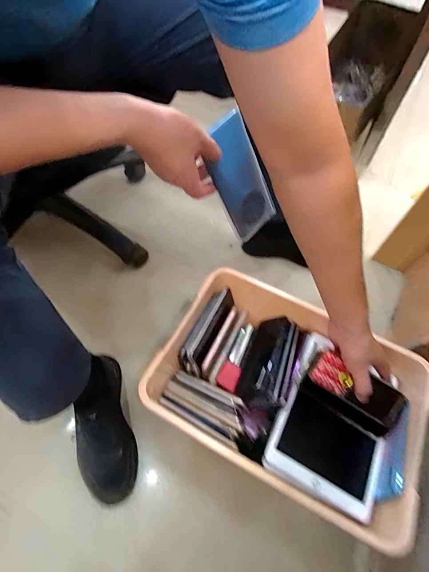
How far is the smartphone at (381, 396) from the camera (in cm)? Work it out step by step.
Edge pixels: (314, 359), (400, 415)
True size parallel to the image plane ≈ 15.8 cm
Size in pixels = √((400 - 314)² + (415 - 359)²) = 103 px
Focal length ≈ 310 px
Depth = focal length · true size / size in pixels = 310 · 15.8 / 103 = 47.6 cm
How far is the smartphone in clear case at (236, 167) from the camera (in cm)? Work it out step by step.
Edge pixels: (216, 122), (257, 232)
True size parallel to the image plane ≈ 16.7 cm
Size in pixels = √((257 - 216)² + (232 - 122)²) = 117 px
Depth = focal length · true size / size in pixels = 310 · 16.7 / 117 = 44.2 cm
